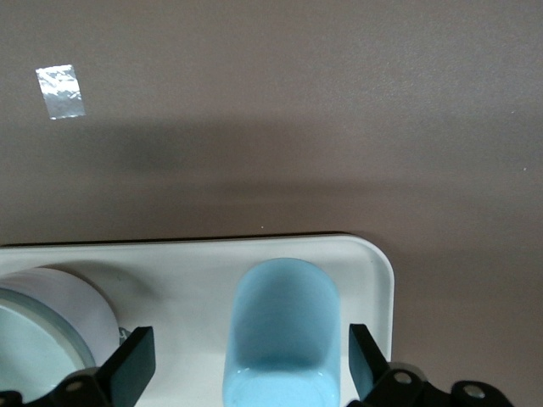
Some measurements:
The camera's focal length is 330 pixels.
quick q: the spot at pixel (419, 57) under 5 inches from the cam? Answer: No
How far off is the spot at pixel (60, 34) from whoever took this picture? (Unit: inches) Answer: ~7.6 inches
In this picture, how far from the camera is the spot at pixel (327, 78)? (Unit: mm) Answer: ~193 millimeters
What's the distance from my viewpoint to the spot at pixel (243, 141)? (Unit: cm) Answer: ~20.5 centimeters
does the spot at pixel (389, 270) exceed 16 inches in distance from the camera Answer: No
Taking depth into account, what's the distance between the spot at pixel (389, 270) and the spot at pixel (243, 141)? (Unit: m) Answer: ~0.128 meters
